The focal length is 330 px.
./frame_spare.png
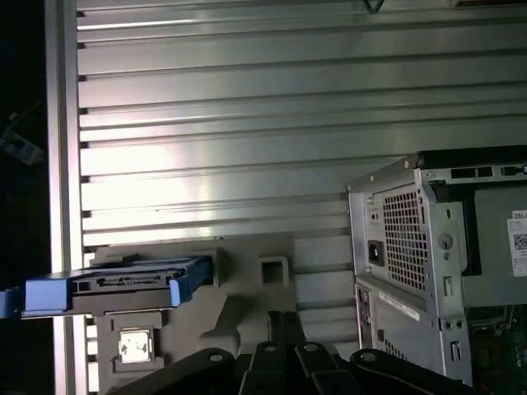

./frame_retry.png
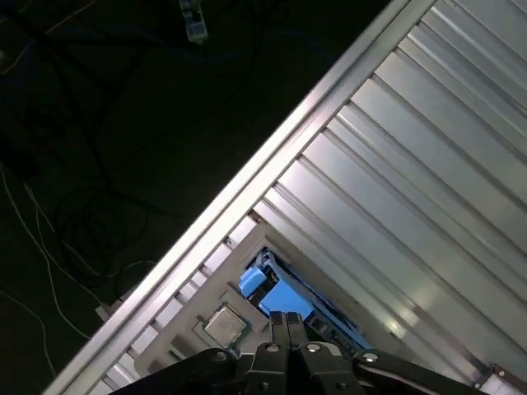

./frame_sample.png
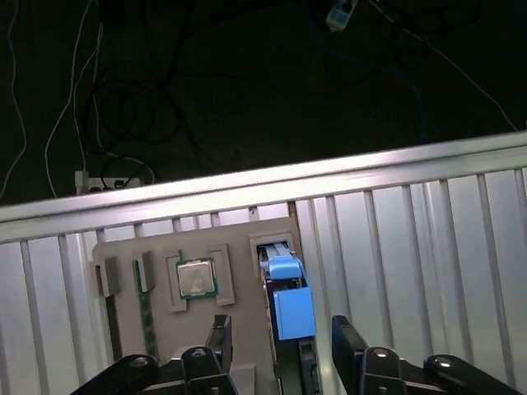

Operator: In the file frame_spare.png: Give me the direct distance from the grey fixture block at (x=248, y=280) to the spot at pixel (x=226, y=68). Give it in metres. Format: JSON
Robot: {"answer_m": 0.246}
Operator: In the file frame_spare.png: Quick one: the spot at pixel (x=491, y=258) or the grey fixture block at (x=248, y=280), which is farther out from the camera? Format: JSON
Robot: {"answer": "grey fixture block at (x=248, y=280)"}
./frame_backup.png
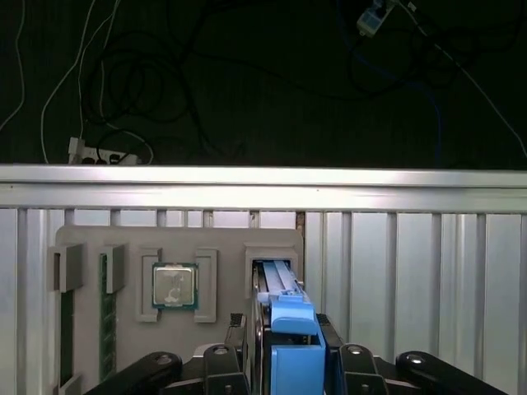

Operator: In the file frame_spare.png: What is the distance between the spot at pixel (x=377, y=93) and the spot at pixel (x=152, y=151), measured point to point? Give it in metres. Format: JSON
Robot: {"answer_m": 0.270}
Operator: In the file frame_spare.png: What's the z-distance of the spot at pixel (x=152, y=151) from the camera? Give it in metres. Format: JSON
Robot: {"answer_m": 0.372}
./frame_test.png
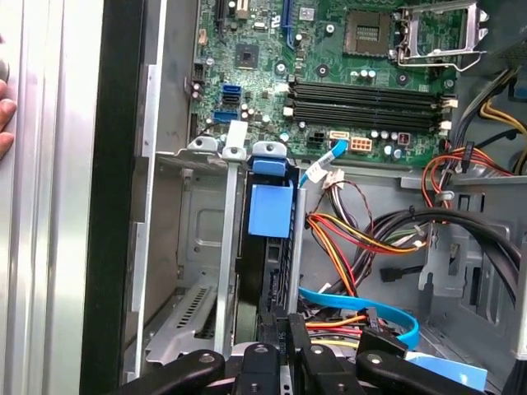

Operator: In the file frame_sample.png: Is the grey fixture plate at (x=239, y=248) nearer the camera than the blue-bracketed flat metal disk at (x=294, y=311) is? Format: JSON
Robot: {"answer": false}
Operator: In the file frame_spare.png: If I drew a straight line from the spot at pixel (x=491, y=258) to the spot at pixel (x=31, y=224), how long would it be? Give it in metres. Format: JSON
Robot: {"answer_m": 1.388}
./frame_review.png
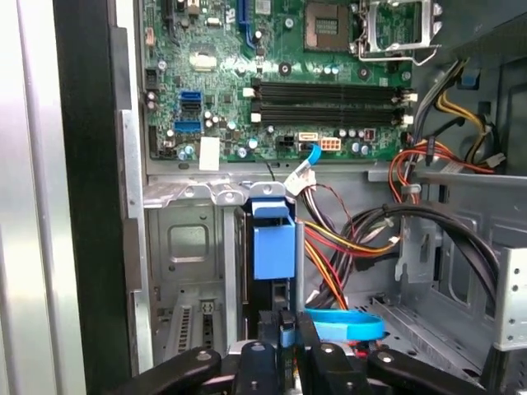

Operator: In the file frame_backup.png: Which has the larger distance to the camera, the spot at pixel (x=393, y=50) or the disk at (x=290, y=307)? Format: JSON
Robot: {"answer": "spot at pixel (x=393, y=50)"}
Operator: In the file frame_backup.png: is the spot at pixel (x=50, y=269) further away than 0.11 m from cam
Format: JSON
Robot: {"answer": true}
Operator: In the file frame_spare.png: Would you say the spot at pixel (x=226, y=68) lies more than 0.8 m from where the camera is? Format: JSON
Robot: {"answer": false}
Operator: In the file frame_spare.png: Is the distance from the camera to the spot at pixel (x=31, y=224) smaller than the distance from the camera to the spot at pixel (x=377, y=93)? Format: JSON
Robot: {"answer": false}
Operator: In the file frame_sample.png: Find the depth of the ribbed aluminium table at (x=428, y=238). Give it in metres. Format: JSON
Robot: {"answer_m": 0.335}
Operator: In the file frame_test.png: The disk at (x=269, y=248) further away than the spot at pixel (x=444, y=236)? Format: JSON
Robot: {"answer": false}
